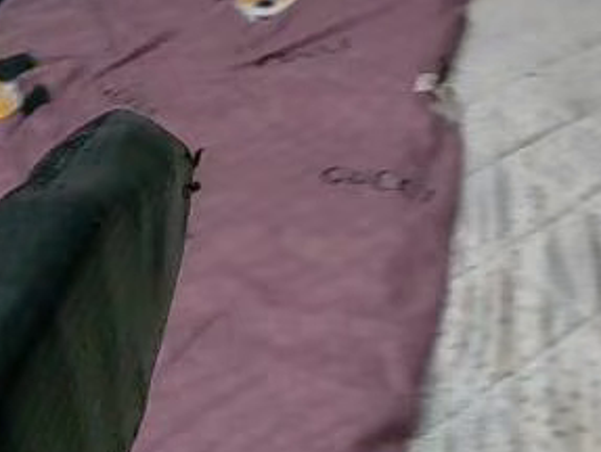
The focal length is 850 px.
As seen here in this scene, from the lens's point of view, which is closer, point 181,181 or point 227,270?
point 181,181

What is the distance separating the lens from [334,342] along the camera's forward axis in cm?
56.5

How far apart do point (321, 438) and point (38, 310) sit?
1.488 feet

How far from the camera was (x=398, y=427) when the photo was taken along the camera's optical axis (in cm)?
51.4

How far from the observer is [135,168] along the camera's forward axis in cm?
8.8

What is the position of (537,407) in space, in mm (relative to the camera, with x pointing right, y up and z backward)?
(145, -110, -526)

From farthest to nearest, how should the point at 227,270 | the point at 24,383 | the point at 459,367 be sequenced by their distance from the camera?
the point at 227,270 → the point at 459,367 → the point at 24,383

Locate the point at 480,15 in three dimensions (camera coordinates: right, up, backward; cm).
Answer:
(20.8, 24.4, -96.1)

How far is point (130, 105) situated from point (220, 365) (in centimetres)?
38.5

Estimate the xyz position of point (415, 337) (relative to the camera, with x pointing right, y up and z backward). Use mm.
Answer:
(76, -73, -568)

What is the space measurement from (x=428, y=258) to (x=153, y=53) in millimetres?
461

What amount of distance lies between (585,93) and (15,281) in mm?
798

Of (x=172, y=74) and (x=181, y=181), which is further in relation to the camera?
(x=172, y=74)

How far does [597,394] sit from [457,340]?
9.9cm

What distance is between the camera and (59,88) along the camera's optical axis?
922mm

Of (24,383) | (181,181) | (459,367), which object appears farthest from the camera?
(459,367)

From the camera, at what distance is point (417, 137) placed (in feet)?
2.416

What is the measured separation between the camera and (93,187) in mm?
80

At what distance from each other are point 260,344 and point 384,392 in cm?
9.5

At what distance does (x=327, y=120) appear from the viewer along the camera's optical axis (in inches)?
30.80

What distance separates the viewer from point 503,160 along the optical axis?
0.734 meters

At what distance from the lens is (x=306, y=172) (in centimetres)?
72.5
